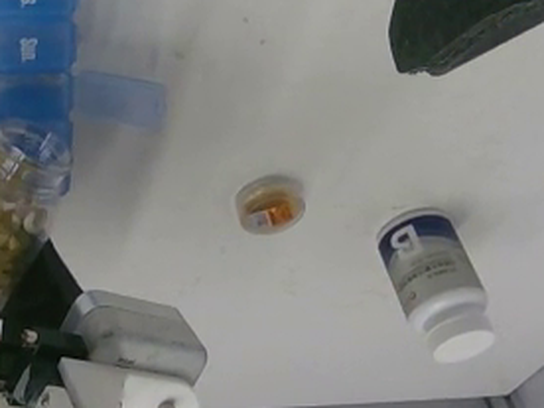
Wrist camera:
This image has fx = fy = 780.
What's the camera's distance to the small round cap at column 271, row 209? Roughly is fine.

roughly 18 inches

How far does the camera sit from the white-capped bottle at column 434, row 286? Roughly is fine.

roughly 18 inches

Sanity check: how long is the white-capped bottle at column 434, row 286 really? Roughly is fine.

roughly 4 inches

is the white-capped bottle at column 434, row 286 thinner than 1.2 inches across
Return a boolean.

false

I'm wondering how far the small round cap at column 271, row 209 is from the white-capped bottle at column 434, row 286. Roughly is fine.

roughly 4 inches

